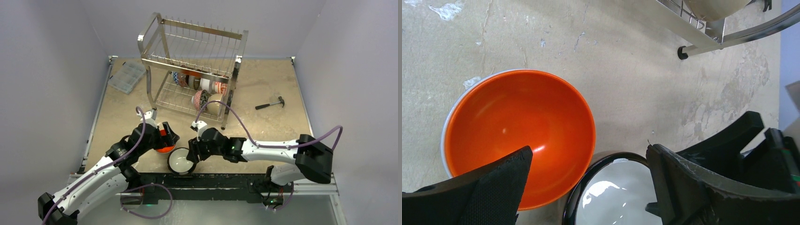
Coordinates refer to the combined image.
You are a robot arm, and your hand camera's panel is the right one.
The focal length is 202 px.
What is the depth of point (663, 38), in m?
0.33
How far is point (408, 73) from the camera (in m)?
0.17
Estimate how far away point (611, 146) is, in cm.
28.7
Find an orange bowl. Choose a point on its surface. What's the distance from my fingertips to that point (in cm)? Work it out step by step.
Where the fingertips would meet: pixel (593, 148), depth ≈ 14.8 cm
Orange bowl: pixel (515, 121), depth ≈ 18.2 cm
Ahead = object depth − fingertip depth = 18.2 − 14.8 = 3.4 cm
Right of the fingertips ≈ -7.3 cm
Down from the fingertips ≈ -1.8 cm
Total distance = √(ahead² + right² + down²) = √(3.4² + (-7.3)² + (-1.8)²) = 8.3 cm
